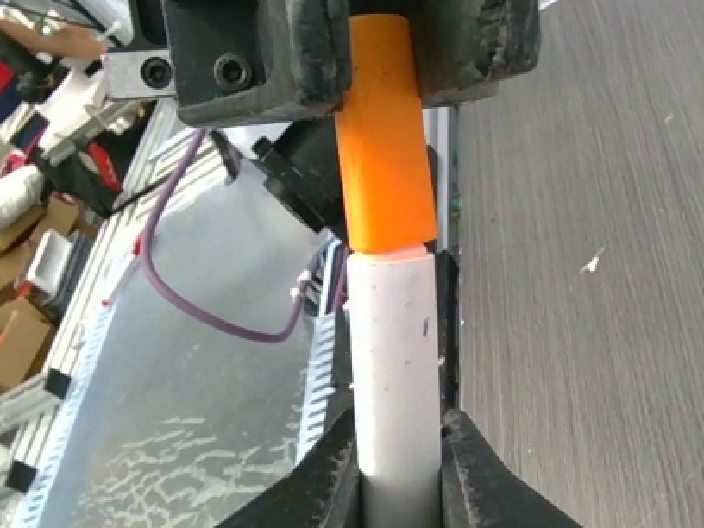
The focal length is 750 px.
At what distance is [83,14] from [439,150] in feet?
1.179

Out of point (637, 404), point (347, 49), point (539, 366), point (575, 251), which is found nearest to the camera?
point (347, 49)

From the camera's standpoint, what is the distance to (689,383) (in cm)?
37.1

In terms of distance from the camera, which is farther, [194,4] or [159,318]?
[159,318]

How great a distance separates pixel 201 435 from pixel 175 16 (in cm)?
53.1

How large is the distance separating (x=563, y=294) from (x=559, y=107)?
0.614ft

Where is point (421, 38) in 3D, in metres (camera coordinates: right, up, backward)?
(0.009, 0.028, -0.096)

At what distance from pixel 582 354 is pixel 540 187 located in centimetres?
15.8

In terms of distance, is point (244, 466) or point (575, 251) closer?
point (575, 251)

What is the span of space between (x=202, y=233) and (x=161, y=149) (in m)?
0.330

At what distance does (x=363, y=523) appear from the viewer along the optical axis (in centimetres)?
11.1

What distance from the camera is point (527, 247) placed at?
515 millimetres

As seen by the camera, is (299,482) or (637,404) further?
(637,404)

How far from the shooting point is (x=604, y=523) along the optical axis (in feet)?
1.162

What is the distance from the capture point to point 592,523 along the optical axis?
0.359 m

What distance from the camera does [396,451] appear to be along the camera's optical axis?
110 millimetres

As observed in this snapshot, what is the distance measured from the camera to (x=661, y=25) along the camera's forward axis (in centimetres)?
56.6

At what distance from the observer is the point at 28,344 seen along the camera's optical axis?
297.1 centimetres

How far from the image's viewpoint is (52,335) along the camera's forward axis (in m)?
3.072

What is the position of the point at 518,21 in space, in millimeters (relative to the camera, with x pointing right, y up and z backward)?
(17, 24, -74)

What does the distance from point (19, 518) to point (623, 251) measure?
0.632m

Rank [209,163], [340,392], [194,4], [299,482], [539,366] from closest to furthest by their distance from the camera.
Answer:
[299,482] < [194,4] < [539,366] < [340,392] < [209,163]

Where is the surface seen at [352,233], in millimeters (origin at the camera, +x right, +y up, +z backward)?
(0, 4, -109)
